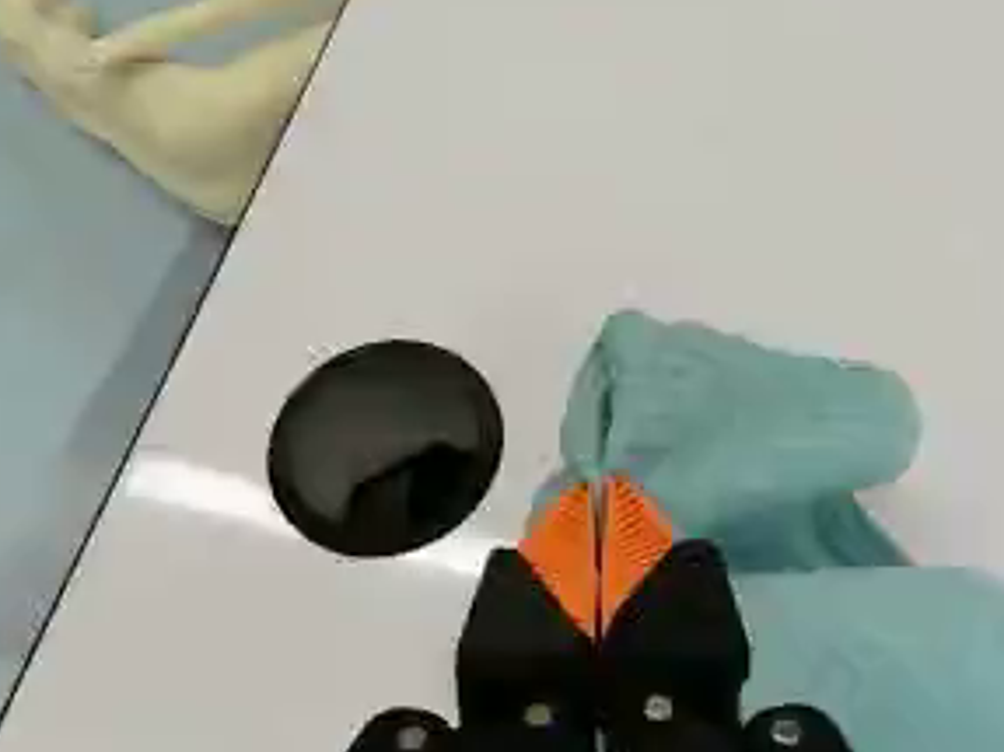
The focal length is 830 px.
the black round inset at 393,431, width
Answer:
Looks like 8.7 cm.
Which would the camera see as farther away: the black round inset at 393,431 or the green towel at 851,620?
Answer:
The black round inset sits farther back.
